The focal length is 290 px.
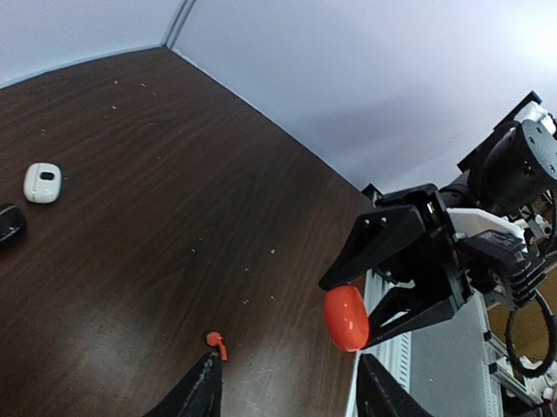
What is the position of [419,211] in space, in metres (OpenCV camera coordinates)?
(0.096, -0.004, 0.197)

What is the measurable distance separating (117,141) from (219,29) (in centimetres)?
47.6

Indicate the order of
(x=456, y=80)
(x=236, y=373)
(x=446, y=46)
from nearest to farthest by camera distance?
1. (x=236, y=373)
2. (x=446, y=46)
3. (x=456, y=80)

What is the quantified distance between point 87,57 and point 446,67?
80.8cm

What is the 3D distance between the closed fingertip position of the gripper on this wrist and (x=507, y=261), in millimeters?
118

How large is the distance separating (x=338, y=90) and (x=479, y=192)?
1.785 ft

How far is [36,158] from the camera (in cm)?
27.8

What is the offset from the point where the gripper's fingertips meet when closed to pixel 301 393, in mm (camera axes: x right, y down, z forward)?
(17, 158, 214)

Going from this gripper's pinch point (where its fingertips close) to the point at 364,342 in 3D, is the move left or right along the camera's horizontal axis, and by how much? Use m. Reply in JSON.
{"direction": "right", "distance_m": 0.049}

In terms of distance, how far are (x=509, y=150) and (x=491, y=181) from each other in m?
0.03

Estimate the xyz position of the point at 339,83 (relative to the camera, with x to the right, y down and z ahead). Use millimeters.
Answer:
(132, -328, 661)

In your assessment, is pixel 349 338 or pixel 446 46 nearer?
pixel 349 338

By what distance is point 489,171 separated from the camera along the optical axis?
0.648 feet

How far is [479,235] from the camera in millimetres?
150

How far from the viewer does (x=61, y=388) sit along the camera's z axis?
172mm

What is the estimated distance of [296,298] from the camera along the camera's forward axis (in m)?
0.40

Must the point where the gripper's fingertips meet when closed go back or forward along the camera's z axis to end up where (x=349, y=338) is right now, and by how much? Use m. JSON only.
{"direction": "forward", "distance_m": 0.074}

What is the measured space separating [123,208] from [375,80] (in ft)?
2.00

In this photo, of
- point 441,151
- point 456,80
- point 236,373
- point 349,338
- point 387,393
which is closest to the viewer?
point 387,393

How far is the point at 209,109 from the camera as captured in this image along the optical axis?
0.57 meters

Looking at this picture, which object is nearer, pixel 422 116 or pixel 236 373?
pixel 236 373

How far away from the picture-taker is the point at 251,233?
42.9 centimetres

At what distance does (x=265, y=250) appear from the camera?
0.42 meters

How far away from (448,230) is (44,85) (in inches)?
23.36

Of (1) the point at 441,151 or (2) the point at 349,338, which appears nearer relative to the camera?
(2) the point at 349,338

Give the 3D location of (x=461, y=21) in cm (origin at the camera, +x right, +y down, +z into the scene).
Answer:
(40.5, -45.4, 48.8)

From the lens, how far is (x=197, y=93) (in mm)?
587
